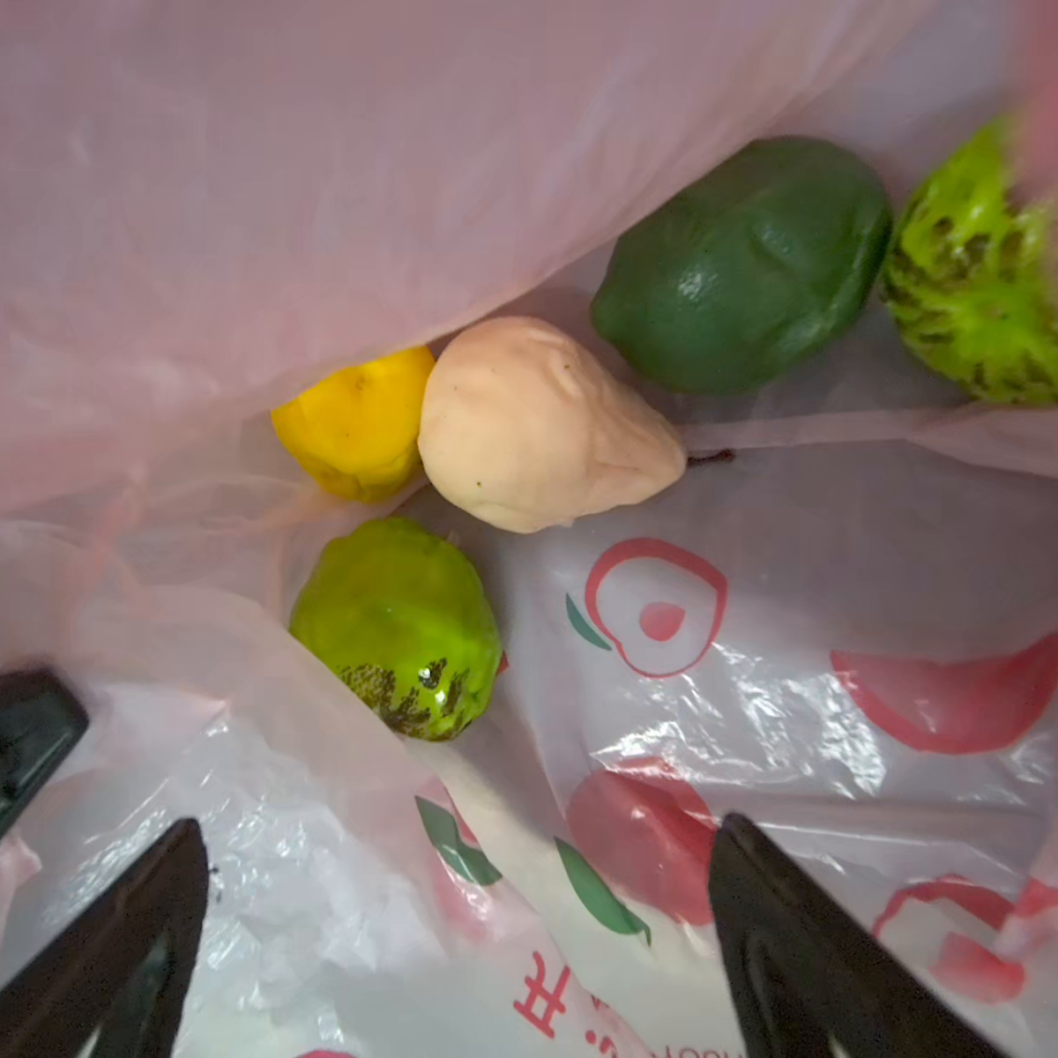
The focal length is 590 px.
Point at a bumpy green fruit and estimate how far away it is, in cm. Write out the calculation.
Pixel: (393, 614)
Edge pixels: (326, 546), (489, 699)
Apparent size = √((489 − 326)² + (699 − 546)²) = 224 px
Physical size ≈ 7.6 cm
Distance = focal length × physical size ÷ apparent size = 590 × 7.6 ÷ 224 = 20.0 cm
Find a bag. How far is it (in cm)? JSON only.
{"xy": [934, 637], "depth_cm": 18.3}
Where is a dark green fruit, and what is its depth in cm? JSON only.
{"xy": [740, 277], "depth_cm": 16.0}
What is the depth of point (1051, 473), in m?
0.17
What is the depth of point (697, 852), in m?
0.20
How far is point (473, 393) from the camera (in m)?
0.19
